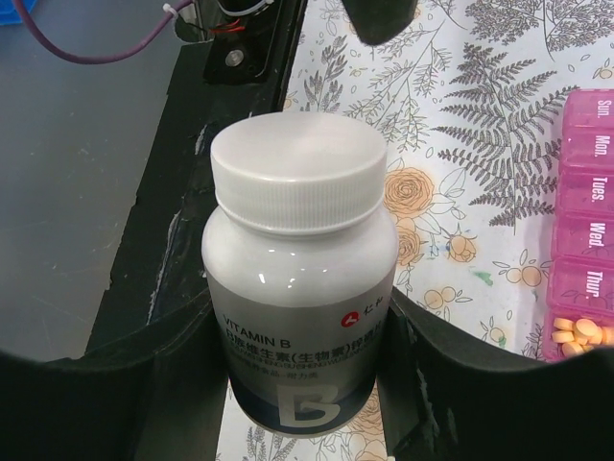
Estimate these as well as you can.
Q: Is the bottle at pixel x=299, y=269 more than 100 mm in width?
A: No
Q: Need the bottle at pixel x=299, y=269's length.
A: 87 mm
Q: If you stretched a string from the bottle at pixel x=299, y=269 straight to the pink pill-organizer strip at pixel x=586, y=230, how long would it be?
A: 207 mm
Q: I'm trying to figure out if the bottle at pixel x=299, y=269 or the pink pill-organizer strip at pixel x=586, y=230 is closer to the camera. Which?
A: The bottle
